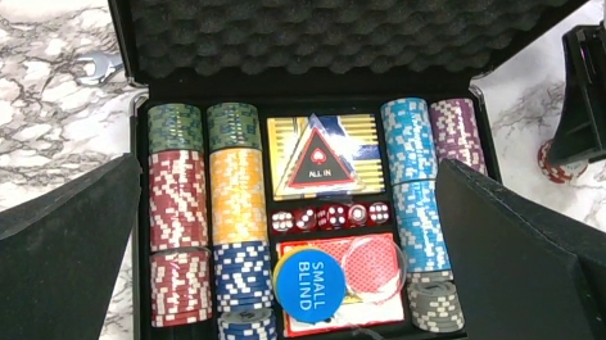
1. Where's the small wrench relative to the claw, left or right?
left
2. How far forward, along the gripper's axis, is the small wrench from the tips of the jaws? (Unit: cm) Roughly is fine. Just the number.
21
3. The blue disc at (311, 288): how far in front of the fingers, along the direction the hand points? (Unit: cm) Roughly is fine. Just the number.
5
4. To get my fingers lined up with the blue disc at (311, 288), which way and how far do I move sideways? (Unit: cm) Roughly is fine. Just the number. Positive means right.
1
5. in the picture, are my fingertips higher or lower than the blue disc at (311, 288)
higher
